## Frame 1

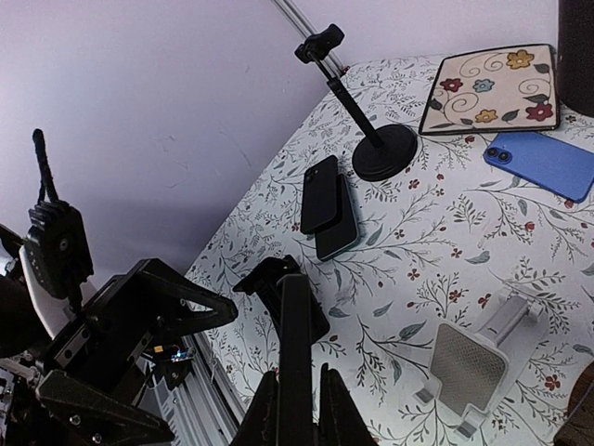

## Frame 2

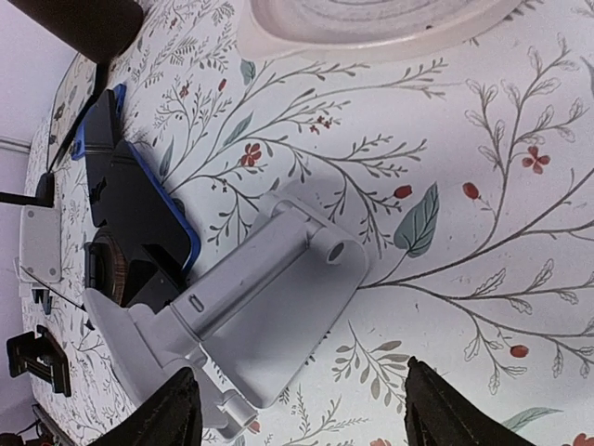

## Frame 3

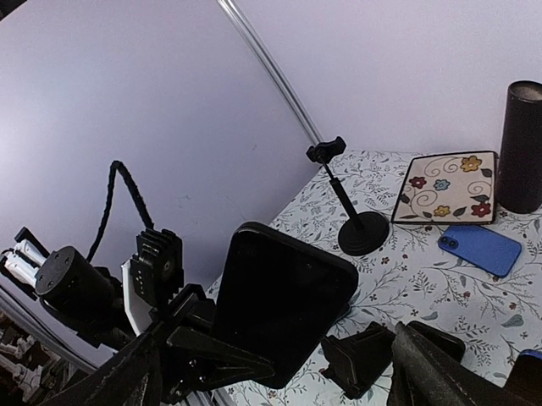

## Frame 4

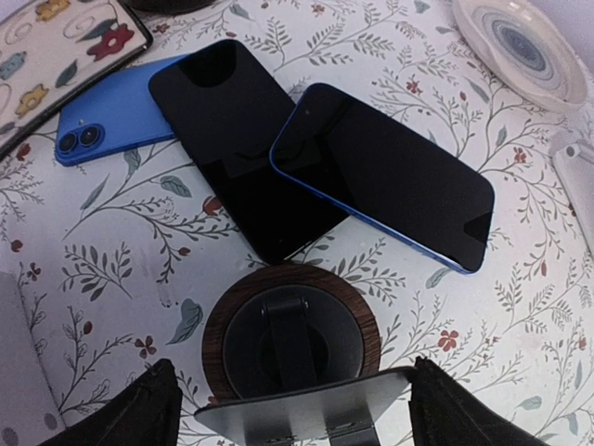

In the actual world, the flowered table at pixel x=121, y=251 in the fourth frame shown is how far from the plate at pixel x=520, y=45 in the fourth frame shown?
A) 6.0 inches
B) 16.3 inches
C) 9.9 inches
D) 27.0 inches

B

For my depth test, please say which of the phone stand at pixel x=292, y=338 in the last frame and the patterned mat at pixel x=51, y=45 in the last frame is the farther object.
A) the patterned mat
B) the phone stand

A

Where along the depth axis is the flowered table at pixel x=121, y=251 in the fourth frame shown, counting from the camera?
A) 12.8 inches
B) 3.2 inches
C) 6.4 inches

C

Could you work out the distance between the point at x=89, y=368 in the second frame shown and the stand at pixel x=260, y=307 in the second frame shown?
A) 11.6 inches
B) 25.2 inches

A

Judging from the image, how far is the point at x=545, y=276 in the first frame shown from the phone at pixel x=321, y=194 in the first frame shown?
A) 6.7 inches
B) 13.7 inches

B

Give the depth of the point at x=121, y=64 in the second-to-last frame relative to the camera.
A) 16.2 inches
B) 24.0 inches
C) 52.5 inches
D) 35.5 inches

B

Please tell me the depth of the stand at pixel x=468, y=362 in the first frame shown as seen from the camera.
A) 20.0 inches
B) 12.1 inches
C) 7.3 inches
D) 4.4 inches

C

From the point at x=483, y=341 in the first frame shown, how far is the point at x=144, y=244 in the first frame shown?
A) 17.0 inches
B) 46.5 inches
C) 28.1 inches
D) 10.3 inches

C

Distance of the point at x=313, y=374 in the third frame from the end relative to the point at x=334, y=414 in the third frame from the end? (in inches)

0.9 inches

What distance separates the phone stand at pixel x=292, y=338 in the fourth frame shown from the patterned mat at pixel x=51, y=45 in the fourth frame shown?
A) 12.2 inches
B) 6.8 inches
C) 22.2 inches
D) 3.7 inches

A

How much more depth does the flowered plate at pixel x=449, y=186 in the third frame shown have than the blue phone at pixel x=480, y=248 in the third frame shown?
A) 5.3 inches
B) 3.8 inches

A

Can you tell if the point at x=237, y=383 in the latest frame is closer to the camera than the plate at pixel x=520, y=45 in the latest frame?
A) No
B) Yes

B

